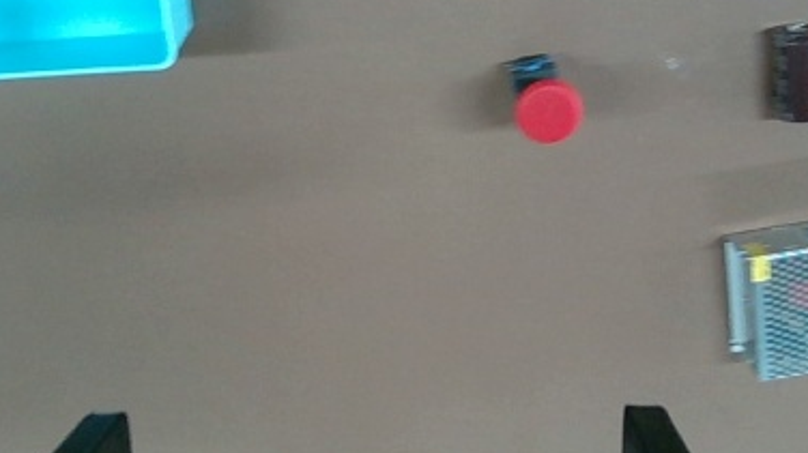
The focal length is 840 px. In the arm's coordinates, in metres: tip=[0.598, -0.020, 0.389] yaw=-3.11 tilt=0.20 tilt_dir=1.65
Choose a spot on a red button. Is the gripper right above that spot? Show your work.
Red button: pixel (549, 110)
Where the gripper would land: (410, 34)
Offset right in the image ≈ 0.083 m
Offset up in the image ≈ -0.037 m
Image right, in the arm's axes = (cos(yaw), sin(yaw)) = (cos(-3.11), sin(-3.11)) = (-1.000, -0.032)
Image up, in the arm's axes = (-sin(yaw), cos(yaw)) = (0.032, -1.000)
Move = offset right * image right + offset up * image up = 0.083 * (-1.000, -0.032) + (-0.037) * (0.032, -1.000) = (-0.084, 0.034) m
Goal = tip + move = (0.598, -0.020) + (-0.084, 0.034) = (0.514, 0.014) m
Distance to move = sqrt((-0.084)^2 + 0.034^2) = 0.091 m
Lined up (within 0.02 m)? 0.091 >= 0.02, so no
